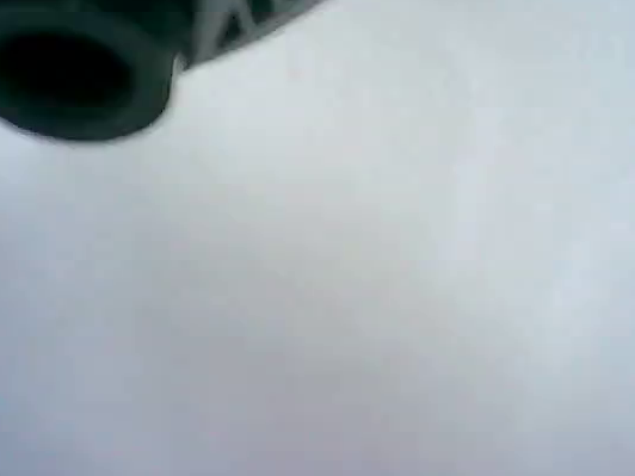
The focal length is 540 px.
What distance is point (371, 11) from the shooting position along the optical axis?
135 mm

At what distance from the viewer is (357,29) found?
0.449 feet

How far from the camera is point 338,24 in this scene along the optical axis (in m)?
0.136

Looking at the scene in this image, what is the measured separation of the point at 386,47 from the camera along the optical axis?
0.455 ft

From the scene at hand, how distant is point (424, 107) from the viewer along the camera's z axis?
0.146m

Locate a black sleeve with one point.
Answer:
(61,78)

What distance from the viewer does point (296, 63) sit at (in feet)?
0.466
